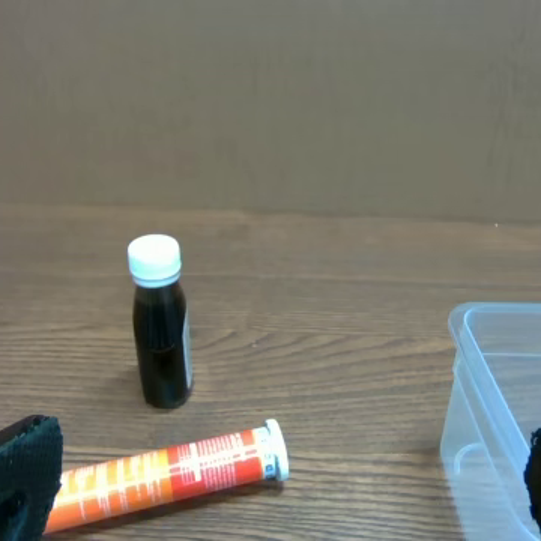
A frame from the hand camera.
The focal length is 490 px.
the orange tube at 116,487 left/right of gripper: left
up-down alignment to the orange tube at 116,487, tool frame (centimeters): 13.4 down
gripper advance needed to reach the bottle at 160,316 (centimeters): 17.9
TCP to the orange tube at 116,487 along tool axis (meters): 0.102
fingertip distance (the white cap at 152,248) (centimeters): 21.2
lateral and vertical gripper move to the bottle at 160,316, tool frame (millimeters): 80 to the left and 79 down
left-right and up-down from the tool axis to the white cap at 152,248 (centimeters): 8.2 to the left and 4.0 down
